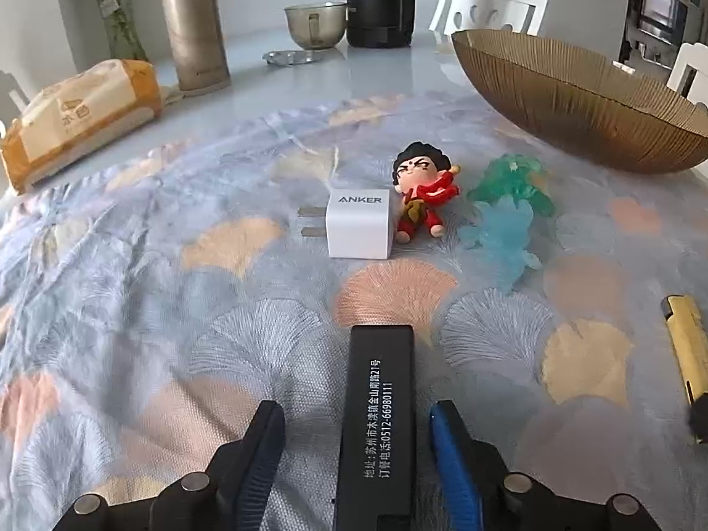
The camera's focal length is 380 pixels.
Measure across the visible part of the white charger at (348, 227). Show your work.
Actual span ≈ 3.2 cm
Endpoints: (348, 257), (349, 189)
Span in pixels = √((349 - 348)² + (257 - 189)²) = 68 px
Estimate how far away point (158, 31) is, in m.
0.637
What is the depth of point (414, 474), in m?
0.105
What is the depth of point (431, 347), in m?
0.145
